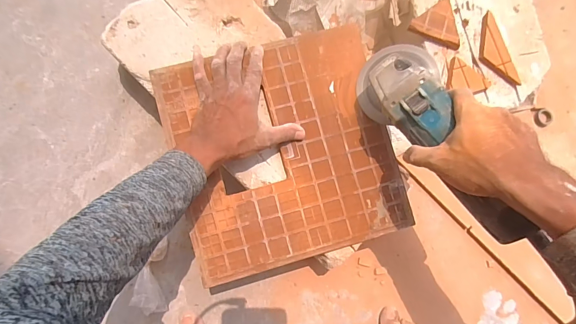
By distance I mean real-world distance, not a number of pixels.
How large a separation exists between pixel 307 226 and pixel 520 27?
456 mm

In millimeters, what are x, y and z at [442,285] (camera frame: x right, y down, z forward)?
(266, 213, 585)

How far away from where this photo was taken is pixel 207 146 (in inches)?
15.35

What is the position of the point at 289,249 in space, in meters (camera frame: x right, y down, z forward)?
(0.002, 0.117, 0.445)

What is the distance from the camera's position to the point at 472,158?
31.8 cm

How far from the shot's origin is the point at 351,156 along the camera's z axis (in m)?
0.469

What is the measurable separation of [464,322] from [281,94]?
496 mm

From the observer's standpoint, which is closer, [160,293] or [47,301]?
[47,301]

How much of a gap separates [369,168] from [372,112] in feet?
0.262

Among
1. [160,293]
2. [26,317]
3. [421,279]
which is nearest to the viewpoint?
[26,317]

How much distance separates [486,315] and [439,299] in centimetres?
8.8

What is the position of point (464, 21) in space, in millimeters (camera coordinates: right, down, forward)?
(269, -214, 527)

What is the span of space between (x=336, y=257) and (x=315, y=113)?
0.203 meters

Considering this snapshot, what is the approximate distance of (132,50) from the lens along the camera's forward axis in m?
0.460

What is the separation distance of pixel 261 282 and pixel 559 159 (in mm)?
603

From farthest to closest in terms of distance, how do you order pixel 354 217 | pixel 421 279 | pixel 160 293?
1. pixel 421 279
2. pixel 160 293
3. pixel 354 217

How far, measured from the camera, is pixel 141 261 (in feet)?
1.055

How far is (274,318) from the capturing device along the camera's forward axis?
0.541 meters

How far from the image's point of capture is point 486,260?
1.963 ft

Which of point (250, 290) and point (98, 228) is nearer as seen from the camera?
point (98, 228)

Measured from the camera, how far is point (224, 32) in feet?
1.568

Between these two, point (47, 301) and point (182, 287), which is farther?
point (182, 287)

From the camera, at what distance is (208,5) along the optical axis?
47.9cm
